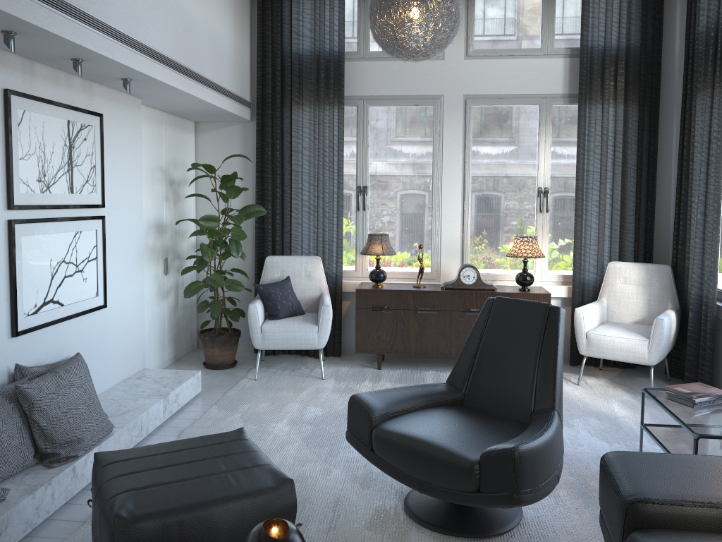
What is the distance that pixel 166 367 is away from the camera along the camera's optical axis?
4.68 m

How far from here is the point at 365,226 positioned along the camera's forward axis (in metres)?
5.04

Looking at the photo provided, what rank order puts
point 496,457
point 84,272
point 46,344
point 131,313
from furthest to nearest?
point 131,313 > point 84,272 > point 46,344 > point 496,457

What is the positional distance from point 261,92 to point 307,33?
1.89ft

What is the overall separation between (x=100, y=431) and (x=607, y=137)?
3888mm

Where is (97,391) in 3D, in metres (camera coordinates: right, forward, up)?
(-1.48, 3.51, -0.82)

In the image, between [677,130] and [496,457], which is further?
[677,130]

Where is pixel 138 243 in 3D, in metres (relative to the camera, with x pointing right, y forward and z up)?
(-1.41, 3.97, 0.01)

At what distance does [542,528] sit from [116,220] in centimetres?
279

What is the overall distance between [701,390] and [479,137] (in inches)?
108

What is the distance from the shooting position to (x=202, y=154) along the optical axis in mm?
5154

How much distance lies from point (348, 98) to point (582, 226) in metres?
2.07

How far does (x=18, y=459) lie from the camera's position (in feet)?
8.13

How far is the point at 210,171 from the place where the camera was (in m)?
4.48

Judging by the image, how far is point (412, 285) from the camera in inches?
189

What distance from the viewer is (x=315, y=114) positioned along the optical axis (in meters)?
4.88

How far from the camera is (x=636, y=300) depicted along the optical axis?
450cm

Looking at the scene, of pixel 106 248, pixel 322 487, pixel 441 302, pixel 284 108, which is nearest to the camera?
pixel 322 487

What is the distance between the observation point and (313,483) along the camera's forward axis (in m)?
2.77

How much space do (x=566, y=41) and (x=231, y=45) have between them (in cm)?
253

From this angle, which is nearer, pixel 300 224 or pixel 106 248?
pixel 106 248

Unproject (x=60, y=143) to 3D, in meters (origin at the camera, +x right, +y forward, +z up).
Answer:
(-1.49, 3.09, 0.51)

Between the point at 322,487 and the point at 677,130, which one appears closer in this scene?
the point at 322,487
